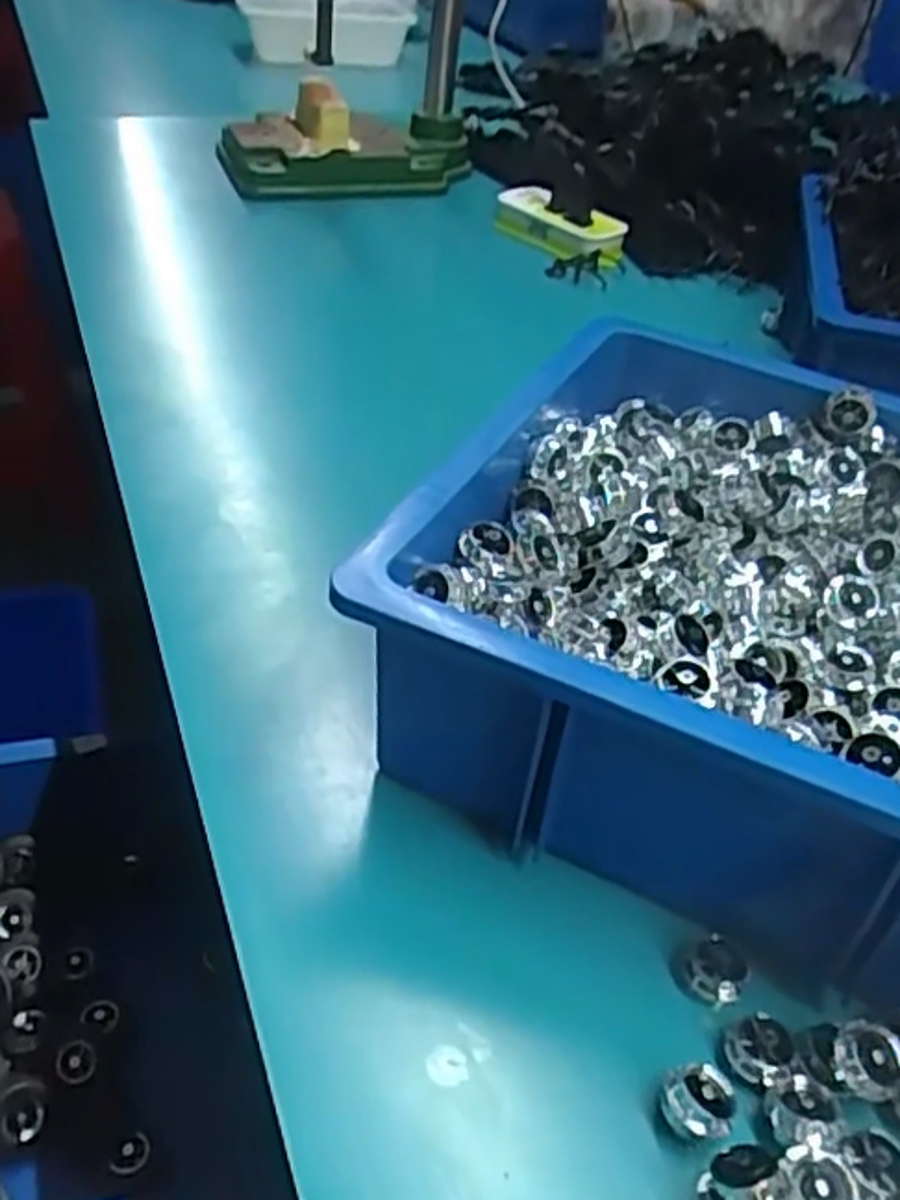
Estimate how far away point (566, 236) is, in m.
0.994
